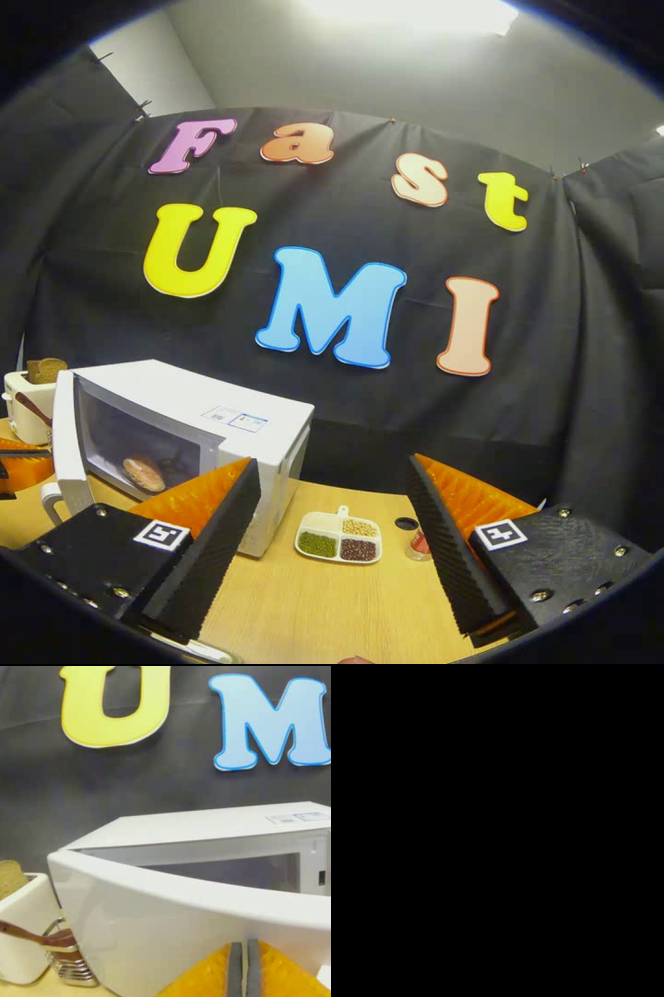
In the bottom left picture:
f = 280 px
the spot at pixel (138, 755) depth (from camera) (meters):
0.699
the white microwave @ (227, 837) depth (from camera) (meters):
0.315
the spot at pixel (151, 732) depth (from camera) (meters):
0.687
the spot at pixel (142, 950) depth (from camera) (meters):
0.224
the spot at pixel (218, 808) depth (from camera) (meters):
0.725
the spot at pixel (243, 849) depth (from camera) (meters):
0.316
